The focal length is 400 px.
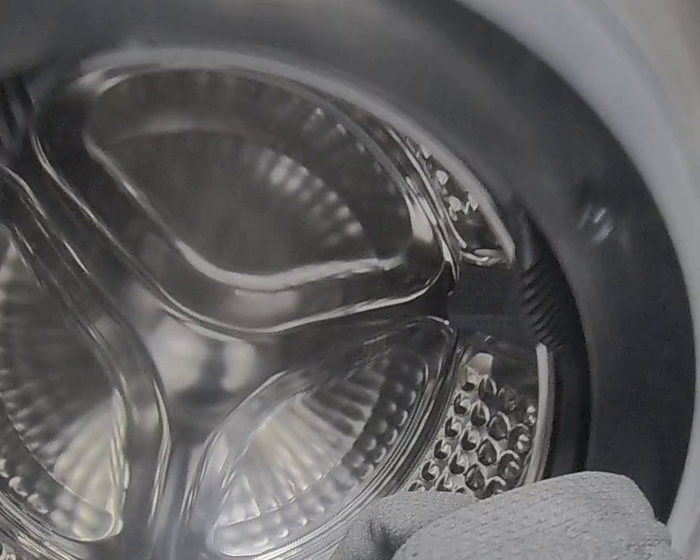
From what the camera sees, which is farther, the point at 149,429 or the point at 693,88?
the point at 149,429

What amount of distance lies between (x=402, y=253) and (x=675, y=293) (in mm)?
308

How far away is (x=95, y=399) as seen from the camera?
0.288m

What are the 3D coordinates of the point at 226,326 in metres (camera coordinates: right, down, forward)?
(-0.098, 0.035, 0.313)

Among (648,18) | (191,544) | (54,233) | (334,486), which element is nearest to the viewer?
(648,18)

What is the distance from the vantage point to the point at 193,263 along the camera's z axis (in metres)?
0.302

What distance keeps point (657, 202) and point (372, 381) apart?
35.1 cm

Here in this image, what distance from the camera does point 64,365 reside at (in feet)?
0.921

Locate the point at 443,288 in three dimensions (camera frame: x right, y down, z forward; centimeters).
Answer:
(9.5, 0.7, 40.4)

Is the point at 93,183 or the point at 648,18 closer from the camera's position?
the point at 648,18

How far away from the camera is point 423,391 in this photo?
0.420m

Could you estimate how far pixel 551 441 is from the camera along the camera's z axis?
0.534 feet

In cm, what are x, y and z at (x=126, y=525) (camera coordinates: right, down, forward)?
(-21.4, 21.3, 30.2)

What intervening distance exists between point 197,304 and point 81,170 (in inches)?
5.41

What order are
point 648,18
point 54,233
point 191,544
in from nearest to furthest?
point 648,18, point 54,233, point 191,544

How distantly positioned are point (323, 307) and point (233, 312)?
7.7cm

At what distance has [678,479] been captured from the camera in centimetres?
9.7

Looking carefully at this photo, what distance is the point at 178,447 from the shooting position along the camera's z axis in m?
0.308

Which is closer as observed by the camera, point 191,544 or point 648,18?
point 648,18

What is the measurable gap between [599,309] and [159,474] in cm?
34.9

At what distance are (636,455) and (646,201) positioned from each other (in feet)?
0.336

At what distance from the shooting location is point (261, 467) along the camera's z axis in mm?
346

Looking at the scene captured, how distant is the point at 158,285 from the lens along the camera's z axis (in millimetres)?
294
